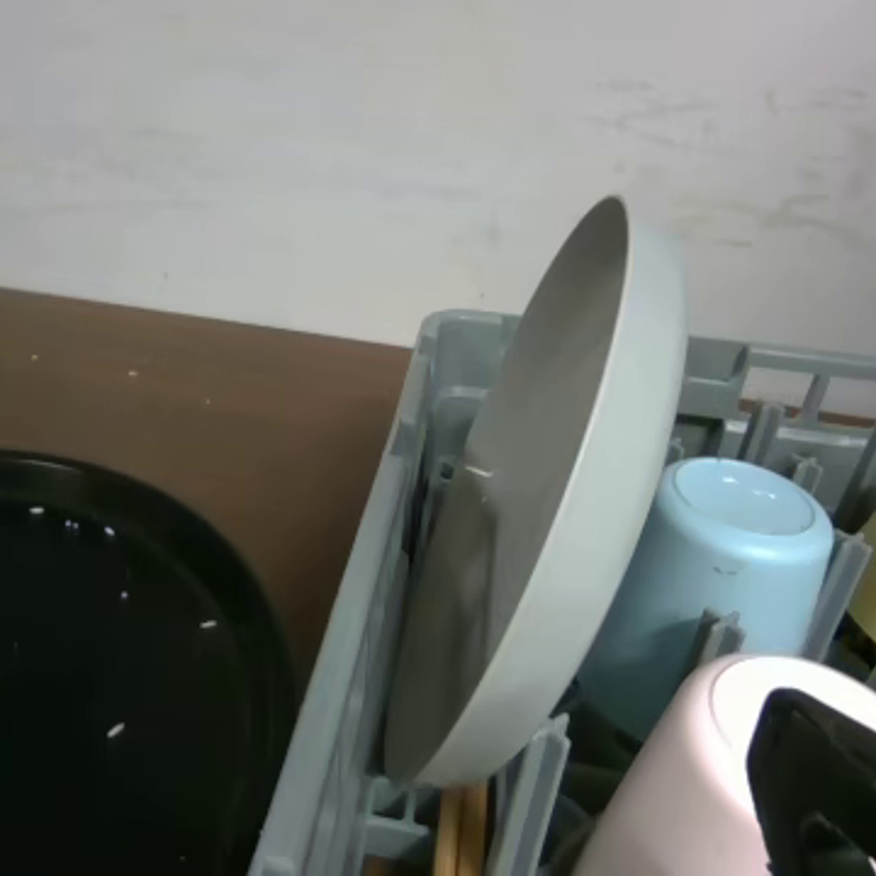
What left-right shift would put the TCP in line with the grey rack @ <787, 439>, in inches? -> I'd say 9 in right.
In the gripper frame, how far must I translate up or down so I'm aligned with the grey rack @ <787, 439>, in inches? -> It's 4 in down.
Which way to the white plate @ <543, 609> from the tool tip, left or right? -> Pretty sure it's right.
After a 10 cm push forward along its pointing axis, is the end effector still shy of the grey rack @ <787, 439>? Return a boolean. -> true
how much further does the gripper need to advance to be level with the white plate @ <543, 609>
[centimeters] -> About 6 cm, forward only.
